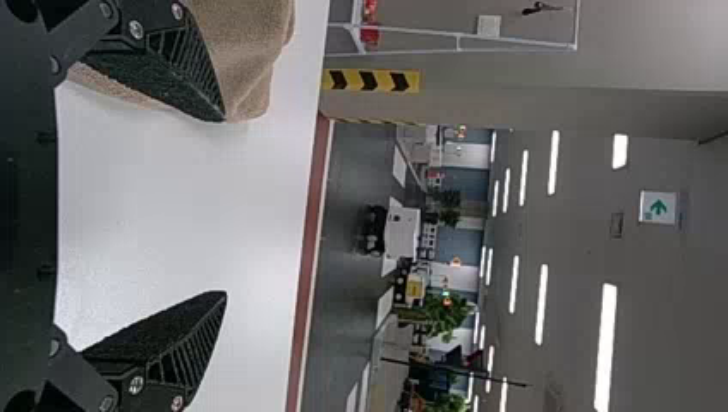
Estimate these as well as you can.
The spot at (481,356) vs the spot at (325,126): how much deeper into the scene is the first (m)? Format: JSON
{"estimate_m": 3.19}
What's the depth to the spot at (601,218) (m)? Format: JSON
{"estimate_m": 4.08}
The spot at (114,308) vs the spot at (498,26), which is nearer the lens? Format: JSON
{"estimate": "spot at (114,308)"}
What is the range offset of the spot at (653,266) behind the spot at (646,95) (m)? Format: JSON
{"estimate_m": 1.00}
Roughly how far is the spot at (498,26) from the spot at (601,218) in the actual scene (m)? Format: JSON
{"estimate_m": 2.94}
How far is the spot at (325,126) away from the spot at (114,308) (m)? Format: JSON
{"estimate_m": 2.88}
